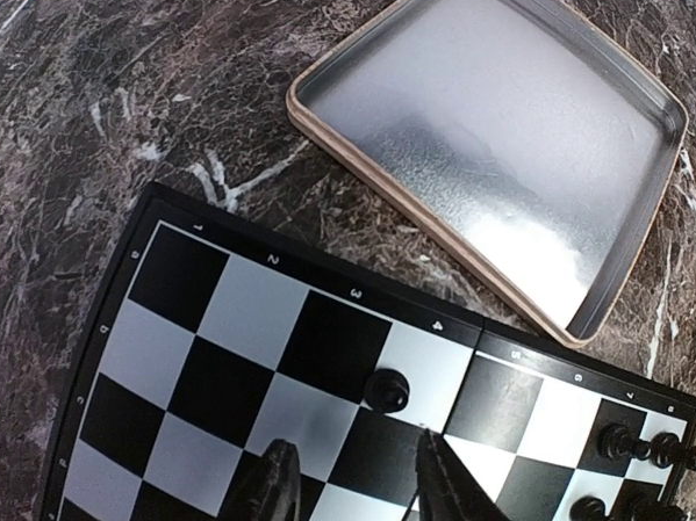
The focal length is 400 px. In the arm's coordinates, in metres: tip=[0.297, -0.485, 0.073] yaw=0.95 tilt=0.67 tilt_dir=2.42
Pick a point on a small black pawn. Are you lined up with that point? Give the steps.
Small black pawn: at (386, 390)
Where the gripper would land, going straight down: (350, 425)
Error right in the image ≈ 0.013 m
Error up in the image ≈ 0.013 m
Image right, in the arm's axes = (cos(yaw), sin(yaw)) = (cos(0.95), sin(0.95)) = (0.582, 0.813)
Image up, in the arm's axes = (-sin(yaw), cos(yaw)) = (-0.813, 0.582)
Move = error right × image right + error up × image up = 0.013 × (0.582, 0.813) + 0.013 × (-0.813, 0.582) = (-0.003, 0.018) m
New position = tip + move = (0.297, -0.485) + (-0.003, 0.018) = (0.294, -0.467) m
Length of the move = √((-0.003)² + 0.018²) = 0.018 m
Lined up (within 0.02 m)? 0.018 < 0.02, so yes
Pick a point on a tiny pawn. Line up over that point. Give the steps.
Tiny pawn: at (589, 506)
Where the gripper would land, going straight down: (350, 425)
Error right in the image ≈ 0.098 m
Error up in the image ≈ -0.048 m
Image right, in the arm's axes = (cos(yaw), sin(yaw)) = (cos(0.95), sin(0.95)) = (0.582, 0.813)
Image up, in the arm's axes = (-sin(yaw), cos(yaw)) = (-0.813, 0.582)
Move = error right × image right + error up × image up = 0.098 × (0.582, 0.813) + (-0.048) × (-0.813, 0.582) = (0.096, 0.052) m
New position = tip + move = (0.297, -0.485) + (0.096, 0.052) = (0.393, -0.433) m
Length of the move = √(0.096² + 0.052²) = 0.109 m
Lined up already (within 0.02 m)? 0.109 ≥ 0.02, so no
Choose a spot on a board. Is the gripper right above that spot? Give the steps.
Board: at (234, 338)
Where the gripper would land, going straight down: (350, 425)
Error right in the image ≈ -0.041 m
Error up in the image ≈ 0.031 m
Image right, in the arm's axes = (cos(yaw), sin(yaw)) = (cos(0.95), sin(0.95)) = (0.582, 0.813)
Image up, in the arm's axes = (-sin(yaw), cos(yaw)) = (-0.813, 0.582)
Move = error right × image right + error up × image up = -0.041 × (0.582, 0.813) + 0.031 × (-0.813, 0.582) = (-0.049, -0.015) m
New position = tip + move = (0.297, -0.485) + (-0.049, -0.015) = (0.248, -0.500) m
Length of the move = √((-0.049)² + (-0.015)²) = 0.051 m
Lined up (within 0.02 m)? 0.051 ≥ 0.02, so no
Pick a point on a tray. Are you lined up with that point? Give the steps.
Tray: at (481, 106)
Where the gripper would land, going straight down: (350, 425)
Error right in the image ≈ 0.067 m
Error up in the image ≈ 0.137 m
Image right, in the arm's axes = (cos(yaw), sin(yaw)) = (cos(0.95), sin(0.95)) = (0.582, 0.813)
Image up, in the arm's axes = (-sin(yaw), cos(yaw)) = (-0.813, 0.582)
Move = error right × image right + error up × image up = 0.067 × (0.582, 0.813) + 0.137 × (-0.813, 0.582) = (-0.072, 0.134) m
New position = tip + move = (0.297, -0.485) + (-0.072, 0.134) = (0.225, -0.351) m
Length of the move = √((-0.072)² + 0.134²) = 0.152 m
Lined up (within 0.02 m)? 0.152 ≥ 0.02, so no
